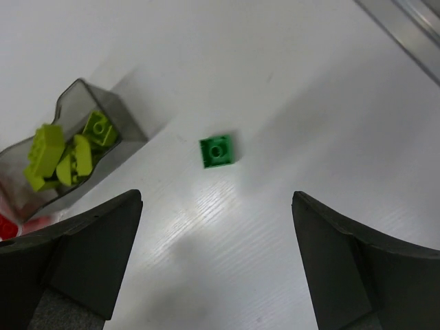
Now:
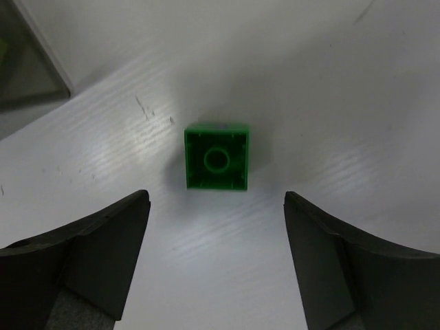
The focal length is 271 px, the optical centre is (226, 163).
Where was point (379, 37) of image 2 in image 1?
[278, 84]
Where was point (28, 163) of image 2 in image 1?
[128, 179]
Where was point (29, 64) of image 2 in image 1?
[132, 126]
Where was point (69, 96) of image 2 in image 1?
[146, 141]
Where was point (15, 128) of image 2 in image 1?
[124, 158]
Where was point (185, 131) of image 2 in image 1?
[199, 139]
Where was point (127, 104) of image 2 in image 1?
[173, 138]
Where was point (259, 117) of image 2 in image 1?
[234, 131]
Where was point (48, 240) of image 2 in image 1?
on the gripper
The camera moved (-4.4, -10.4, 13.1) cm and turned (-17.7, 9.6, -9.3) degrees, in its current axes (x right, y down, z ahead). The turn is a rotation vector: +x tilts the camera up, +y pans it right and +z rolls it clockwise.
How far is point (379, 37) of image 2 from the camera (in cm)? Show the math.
Match in image 1: (278, 84)
Lens distortion: small
Without the rotation = (278, 84) rotated by (17.7, -9.6, 9.3) degrees = (257, -8)
Parallax in x = 257 - 379 = -122 px
Pixels from centre = 257 - 226 = 31 px
Depth = (focal length × move right - pixels from centre × move ahead) / parallax = (271 × (-4.4) - 31 × 13.1) / (-122) = (-1192.4 - 406.1) / (-122) = -1598.5 / (-122) = 13.1 cm
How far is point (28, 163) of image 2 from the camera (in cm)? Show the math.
Match in image 1: (128, 179)
Lens distortion: small
Without the rotation = (128, 179) rotated by (17.7, -9.6, 9.3) degrees = (73, 69)
Parallax in y = 69 - 163 = -94 px
Pixels from centre = 69 - 163 = -94 px
Depth = (focal length × move down - pixels from centre × move ahead) / parallax = (271 × (-10.4) - (-94) × 13.1) / (-94) = (-2818.4 - (-1231.4)) / (-94) = -1587 / (-94) = 16.9 cm
